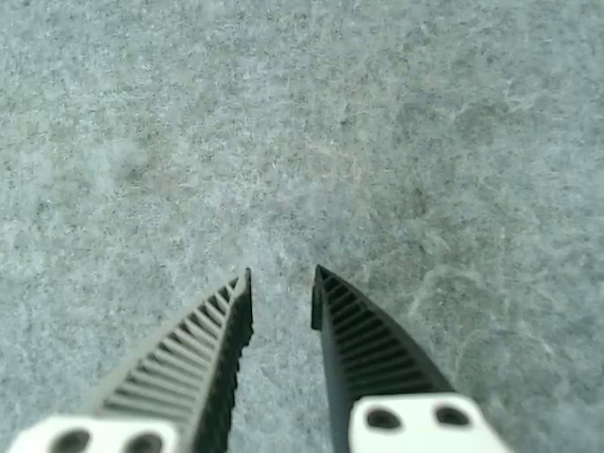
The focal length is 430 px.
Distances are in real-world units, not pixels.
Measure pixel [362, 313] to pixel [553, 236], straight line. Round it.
~11 cm
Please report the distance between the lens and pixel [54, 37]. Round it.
~22 cm
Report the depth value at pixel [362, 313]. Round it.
~11 cm
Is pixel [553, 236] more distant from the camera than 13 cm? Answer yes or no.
yes
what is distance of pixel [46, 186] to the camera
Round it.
~21 cm
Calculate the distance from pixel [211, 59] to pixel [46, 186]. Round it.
~10 cm
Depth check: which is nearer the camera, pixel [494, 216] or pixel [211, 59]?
pixel [494, 216]
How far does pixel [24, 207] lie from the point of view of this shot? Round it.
~20 cm
